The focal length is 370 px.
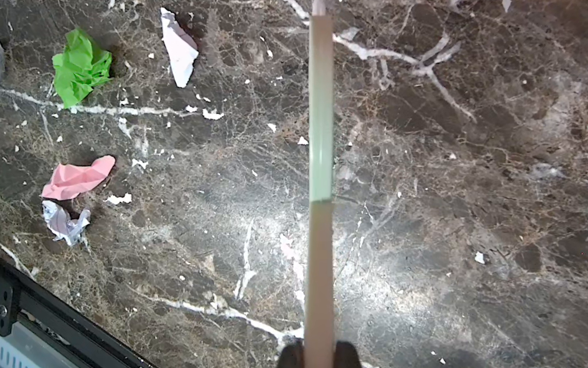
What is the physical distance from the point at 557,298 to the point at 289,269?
0.191 meters

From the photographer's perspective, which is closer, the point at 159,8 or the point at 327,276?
the point at 327,276

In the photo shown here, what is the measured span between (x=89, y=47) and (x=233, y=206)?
186mm

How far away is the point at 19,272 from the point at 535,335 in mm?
525

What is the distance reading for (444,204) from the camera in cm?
26.0

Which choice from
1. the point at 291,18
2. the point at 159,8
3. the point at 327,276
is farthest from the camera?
the point at 159,8

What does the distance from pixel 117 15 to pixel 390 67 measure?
259 mm

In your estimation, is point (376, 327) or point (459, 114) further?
point (376, 327)

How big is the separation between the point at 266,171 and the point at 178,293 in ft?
0.490

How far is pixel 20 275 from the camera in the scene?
46.3cm

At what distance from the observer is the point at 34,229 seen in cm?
44.1

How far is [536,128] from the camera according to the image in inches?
9.01

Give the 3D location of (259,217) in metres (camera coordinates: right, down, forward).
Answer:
(-0.028, 0.026, 0.322)

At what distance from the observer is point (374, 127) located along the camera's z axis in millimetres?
270

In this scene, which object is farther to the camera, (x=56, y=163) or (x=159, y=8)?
(x=56, y=163)

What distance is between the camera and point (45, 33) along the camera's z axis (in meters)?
0.386

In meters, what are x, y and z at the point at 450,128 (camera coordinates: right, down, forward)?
(0.108, -0.036, 0.249)

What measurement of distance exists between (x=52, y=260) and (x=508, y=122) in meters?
0.467

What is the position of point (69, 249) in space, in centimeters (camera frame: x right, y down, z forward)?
(-23.9, 6.3, 42.3)

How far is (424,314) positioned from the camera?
0.279 metres

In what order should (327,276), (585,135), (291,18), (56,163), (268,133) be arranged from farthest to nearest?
(56,163), (268,133), (291,18), (585,135), (327,276)

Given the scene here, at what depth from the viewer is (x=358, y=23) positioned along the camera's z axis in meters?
0.261

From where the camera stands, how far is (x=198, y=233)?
35.0 centimetres
